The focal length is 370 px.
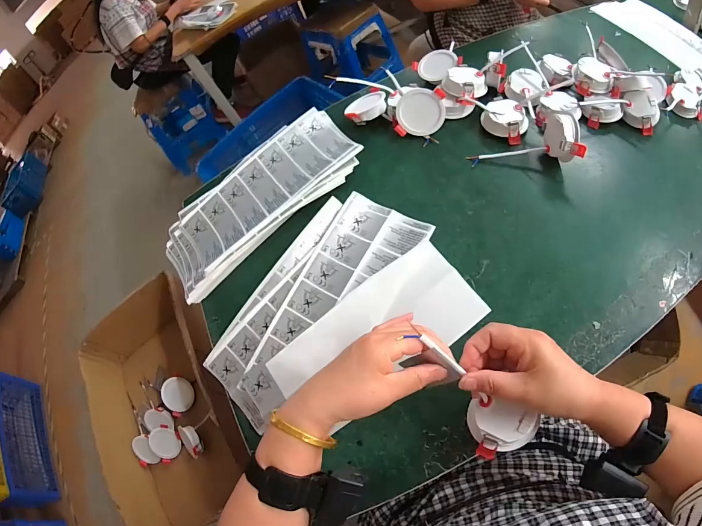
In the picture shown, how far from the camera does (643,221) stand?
14.91 inches

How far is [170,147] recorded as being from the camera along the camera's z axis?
6.462 feet

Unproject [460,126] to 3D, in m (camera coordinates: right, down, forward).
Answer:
(0.167, -0.215, 0.531)

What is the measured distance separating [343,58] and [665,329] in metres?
1.552

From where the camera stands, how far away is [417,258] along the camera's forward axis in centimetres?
44.8

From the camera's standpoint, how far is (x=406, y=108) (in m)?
0.517

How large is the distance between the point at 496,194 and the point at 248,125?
1238 mm

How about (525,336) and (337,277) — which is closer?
(525,336)

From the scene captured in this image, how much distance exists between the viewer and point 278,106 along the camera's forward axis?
54.22 inches

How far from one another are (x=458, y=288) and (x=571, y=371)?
18.1 centimetres

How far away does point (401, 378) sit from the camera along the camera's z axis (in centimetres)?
29.3

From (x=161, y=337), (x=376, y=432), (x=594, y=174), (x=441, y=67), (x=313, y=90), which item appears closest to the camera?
(x=376, y=432)

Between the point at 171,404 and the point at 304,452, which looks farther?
the point at 171,404

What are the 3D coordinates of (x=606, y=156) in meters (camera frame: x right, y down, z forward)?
(0.373, -0.163, 0.436)

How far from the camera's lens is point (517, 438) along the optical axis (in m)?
0.286

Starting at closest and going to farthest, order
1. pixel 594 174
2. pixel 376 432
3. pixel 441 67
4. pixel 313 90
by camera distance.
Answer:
pixel 376 432
pixel 594 174
pixel 441 67
pixel 313 90

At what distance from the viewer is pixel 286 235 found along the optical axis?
0.510 metres

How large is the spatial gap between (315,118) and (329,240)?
231 millimetres

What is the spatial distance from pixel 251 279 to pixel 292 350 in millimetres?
123

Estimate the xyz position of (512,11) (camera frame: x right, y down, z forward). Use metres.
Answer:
(0.388, -0.658, 0.723)

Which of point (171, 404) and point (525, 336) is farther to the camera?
point (171, 404)

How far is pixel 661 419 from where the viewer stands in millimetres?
215

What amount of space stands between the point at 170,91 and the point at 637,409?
202.5 cm
